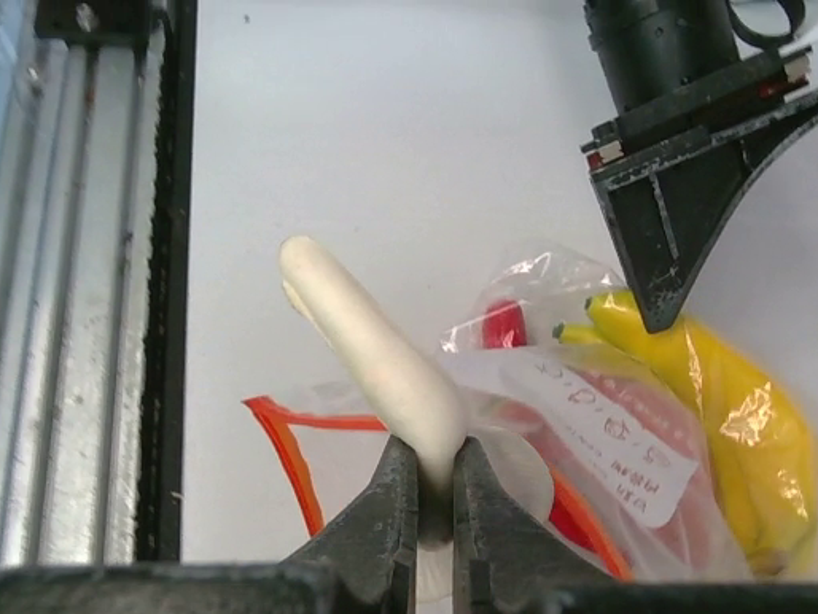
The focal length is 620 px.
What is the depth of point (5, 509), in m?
0.299
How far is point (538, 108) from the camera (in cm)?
46.1
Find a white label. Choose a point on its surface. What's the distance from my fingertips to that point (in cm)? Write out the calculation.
Where the fingertips would meet: at (438, 451), depth ≈ 14.9 cm
White label: at (643, 473), depth ≈ 31.7 cm
Forward = object depth - fingertip depth = 31.7 - 14.9 = 16.8 cm
Right of the fingertips ≈ 10.3 cm
Down from the fingertips ≈ 3.0 cm
Distance = √(forward² + right² + down²) = √(16.8² + 10.3² + 3.0²) = 19.9 cm
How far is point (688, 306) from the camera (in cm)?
40.8
